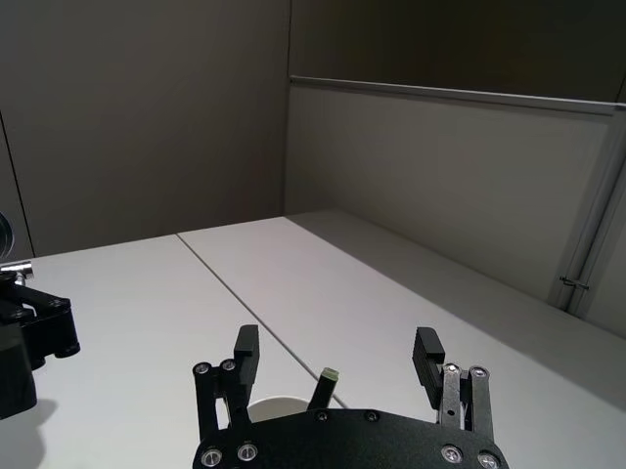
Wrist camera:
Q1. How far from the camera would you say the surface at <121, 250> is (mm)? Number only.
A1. 812

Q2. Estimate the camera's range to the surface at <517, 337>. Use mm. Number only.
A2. 647

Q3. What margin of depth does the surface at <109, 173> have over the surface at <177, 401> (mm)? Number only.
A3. 933

